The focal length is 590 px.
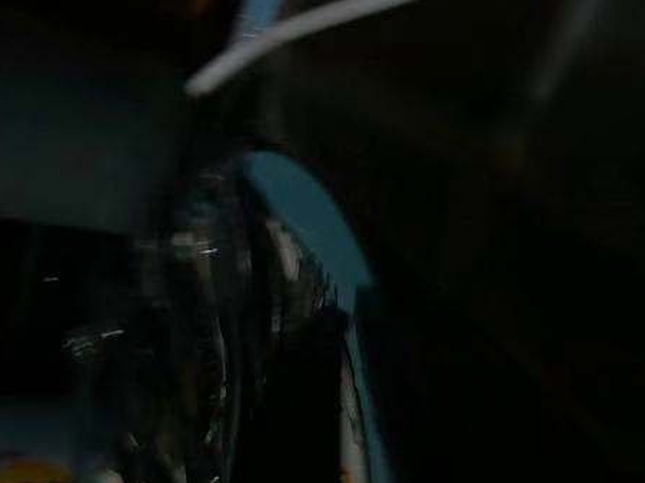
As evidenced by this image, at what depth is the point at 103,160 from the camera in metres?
0.319

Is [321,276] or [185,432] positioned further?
[185,432]

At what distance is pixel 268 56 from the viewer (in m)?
0.329

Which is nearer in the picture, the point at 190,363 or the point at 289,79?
the point at 190,363

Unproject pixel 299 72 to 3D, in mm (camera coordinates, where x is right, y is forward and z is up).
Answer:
(-12, 322, 93)

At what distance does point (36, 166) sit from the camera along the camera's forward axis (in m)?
0.305

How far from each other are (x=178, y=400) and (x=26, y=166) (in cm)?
19.5

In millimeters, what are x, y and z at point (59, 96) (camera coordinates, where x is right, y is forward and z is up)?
(-135, 305, 75)

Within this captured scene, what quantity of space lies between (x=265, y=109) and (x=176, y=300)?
17.5 centimetres

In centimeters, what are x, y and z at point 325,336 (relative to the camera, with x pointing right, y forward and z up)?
(0.1, 9.1, -1.5)

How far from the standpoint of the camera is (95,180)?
0.321 metres

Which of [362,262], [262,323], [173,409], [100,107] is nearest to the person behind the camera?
[362,262]

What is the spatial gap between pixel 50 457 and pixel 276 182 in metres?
0.267

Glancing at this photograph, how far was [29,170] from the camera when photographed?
1.001ft

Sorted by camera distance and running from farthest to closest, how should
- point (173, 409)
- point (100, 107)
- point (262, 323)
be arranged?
point (100, 107)
point (173, 409)
point (262, 323)

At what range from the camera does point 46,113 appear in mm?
302

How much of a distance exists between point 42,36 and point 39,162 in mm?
67

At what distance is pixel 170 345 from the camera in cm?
17.3

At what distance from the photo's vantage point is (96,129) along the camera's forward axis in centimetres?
31.5

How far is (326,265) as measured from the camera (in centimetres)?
11.5

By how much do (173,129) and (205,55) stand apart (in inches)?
1.97

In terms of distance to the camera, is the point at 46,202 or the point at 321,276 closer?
the point at 321,276

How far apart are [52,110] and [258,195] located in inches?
8.25
